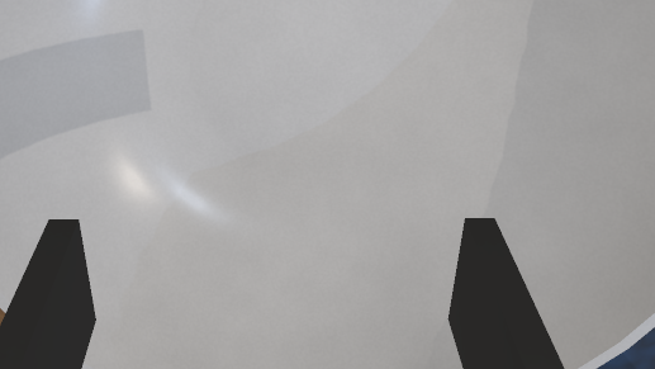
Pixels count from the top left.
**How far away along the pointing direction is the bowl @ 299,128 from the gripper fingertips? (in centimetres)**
That'd be 7.3 centimetres.

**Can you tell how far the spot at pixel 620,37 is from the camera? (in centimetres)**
Approximately 15.1 centimetres.

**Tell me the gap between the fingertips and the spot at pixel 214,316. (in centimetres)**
8.3 centimetres in a straight line.

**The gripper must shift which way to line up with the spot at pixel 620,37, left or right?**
From what I can see, right.

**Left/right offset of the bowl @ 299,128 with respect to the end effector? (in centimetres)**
0.7 centimetres to the right, more or less.

